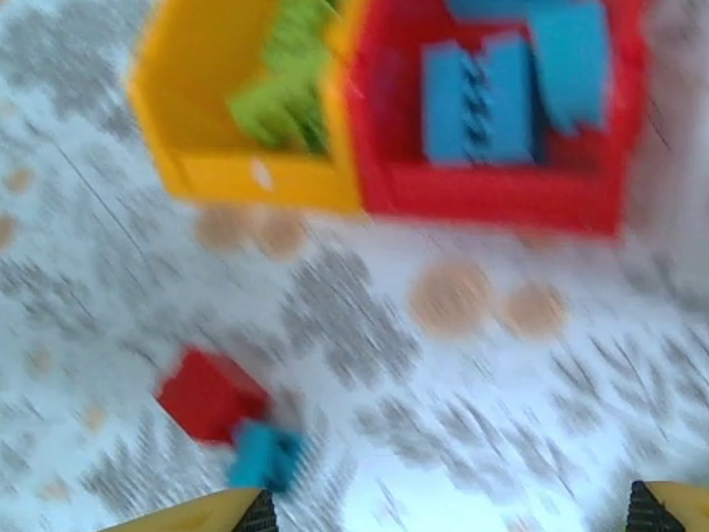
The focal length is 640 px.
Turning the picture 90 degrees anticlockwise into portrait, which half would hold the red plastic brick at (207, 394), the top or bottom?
bottom
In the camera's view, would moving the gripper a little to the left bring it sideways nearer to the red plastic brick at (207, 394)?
yes
